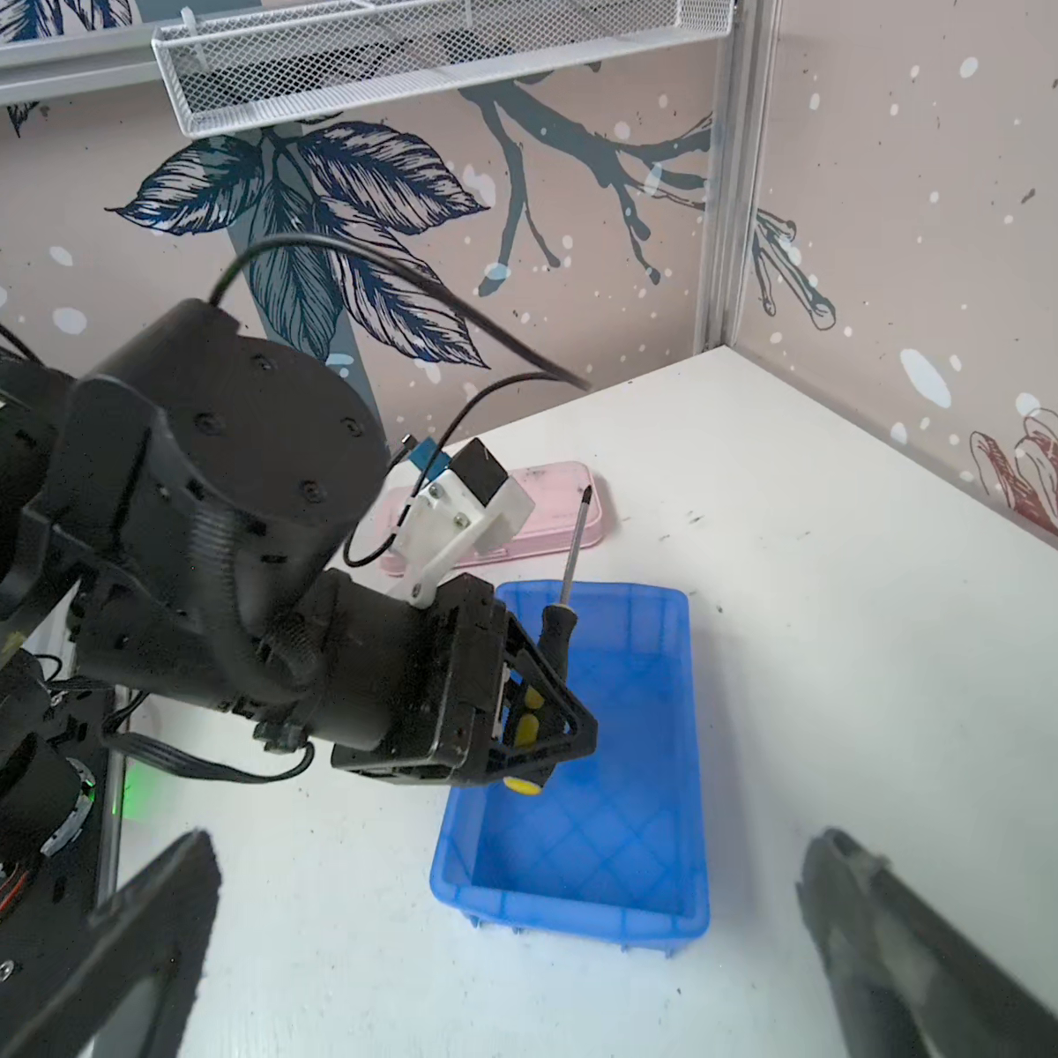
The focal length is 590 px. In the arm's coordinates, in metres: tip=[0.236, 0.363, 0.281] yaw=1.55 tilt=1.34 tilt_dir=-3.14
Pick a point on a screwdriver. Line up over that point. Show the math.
Screwdriver: pixel (558, 633)
Going straight down, the gripper lands: below the picture
Error right in the picture ≈ 0.012 m
Error up in the picture ≈ 0.155 m
Picture right, in the arm's axes = (cos(yaw), sin(yaw)) = (cos(1.55), sin(1.55)) = (0.021, 1.000)
Picture up, in the arm's axes = (-sin(yaw), cos(yaw)) = (-1.000, 0.021)
Move = error right × picture right + error up × picture up = 0.012 × (0.021, 1.000) + 0.155 × (-1.000, 0.021) = (-0.155, 0.015) m
New position = tip + move = (0.236, 0.363) + (-0.155, 0.015) = (0.081, 0.378) m
Length of the move = √((-0.155)² + 0.015²) = 0.156 m
Lined up before moving (within 0.02 m)? 0.156 ≥ 0.02, so no
